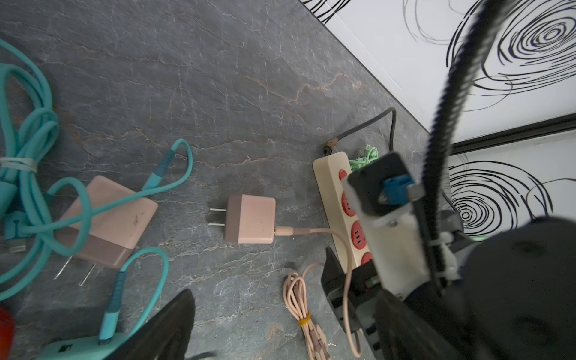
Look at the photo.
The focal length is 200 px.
the beige power strip ahead of fingertips along the tool axis: 18 cm.
the beige power strip left or right of hand: Right.
